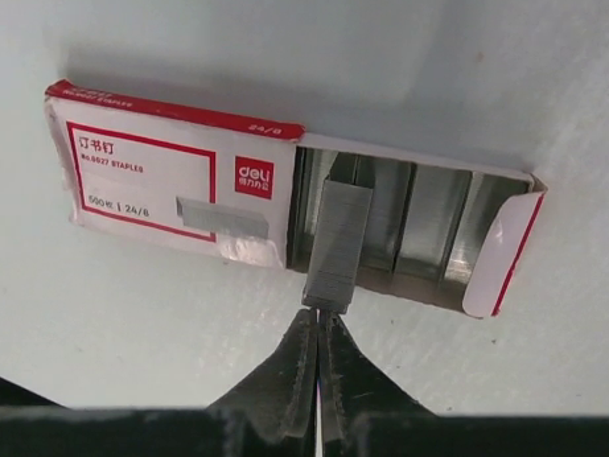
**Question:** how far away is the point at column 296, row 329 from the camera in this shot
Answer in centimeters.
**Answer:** The camera is 12.2 cm from the point at column 296, row 329.

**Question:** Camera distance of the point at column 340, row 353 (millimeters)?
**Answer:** It's about 105 mm away.

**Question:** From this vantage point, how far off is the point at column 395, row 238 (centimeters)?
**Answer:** The point at column 395, row 238 sits about 13.2 cm away.

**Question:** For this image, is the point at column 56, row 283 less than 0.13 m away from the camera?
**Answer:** No

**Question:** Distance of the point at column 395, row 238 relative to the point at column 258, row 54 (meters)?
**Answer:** My estimate is 0.056 m.

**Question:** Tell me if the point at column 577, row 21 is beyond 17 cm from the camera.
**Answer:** No

